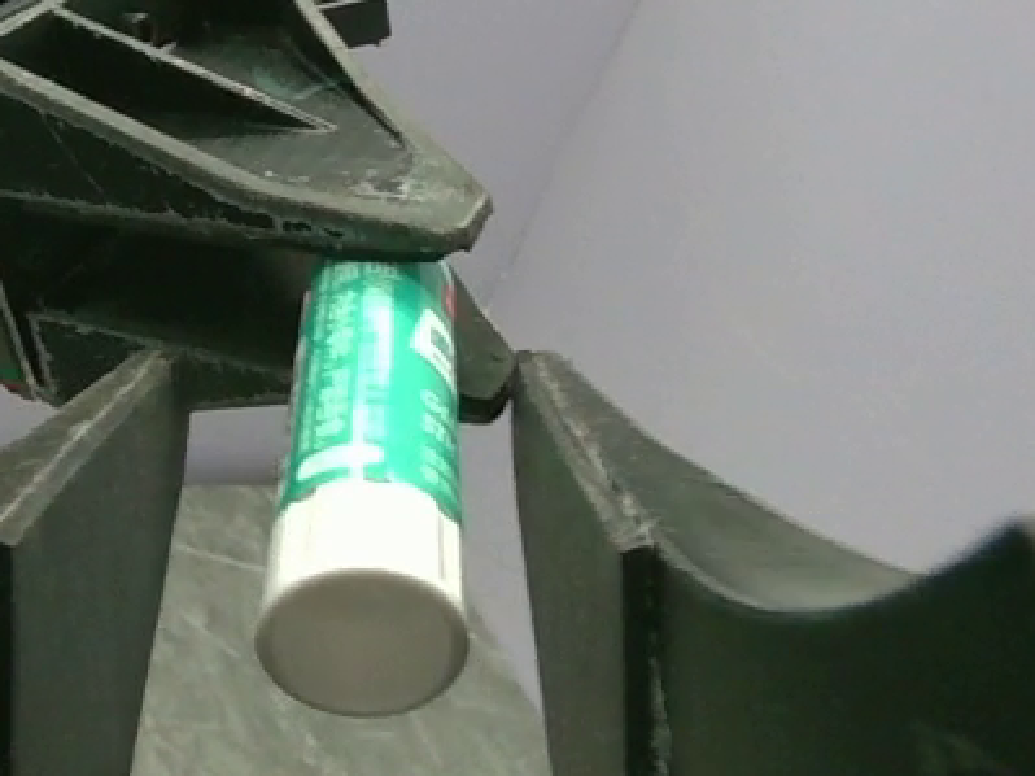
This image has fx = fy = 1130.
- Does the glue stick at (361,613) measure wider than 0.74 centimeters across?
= Yep.
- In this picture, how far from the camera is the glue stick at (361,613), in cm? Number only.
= 9.9
